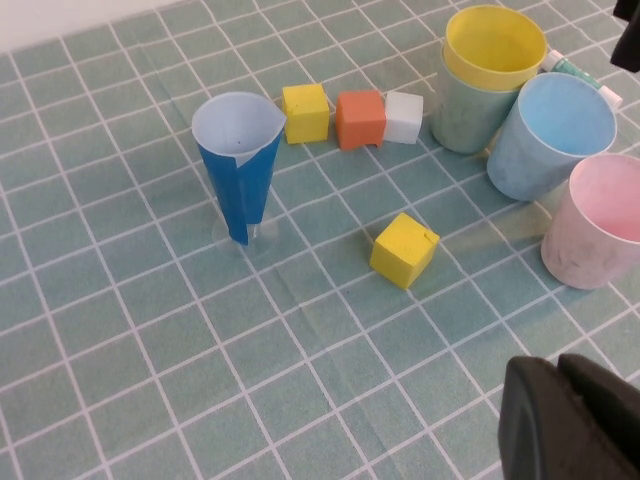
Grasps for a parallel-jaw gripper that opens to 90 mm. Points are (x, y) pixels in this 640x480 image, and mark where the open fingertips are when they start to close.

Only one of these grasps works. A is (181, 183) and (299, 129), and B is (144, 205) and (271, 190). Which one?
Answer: A

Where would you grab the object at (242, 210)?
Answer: [[180, 156], [301, 149]]

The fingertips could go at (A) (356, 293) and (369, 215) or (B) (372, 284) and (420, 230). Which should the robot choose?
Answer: B

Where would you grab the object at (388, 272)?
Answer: [[371, 238], [431, 282]]

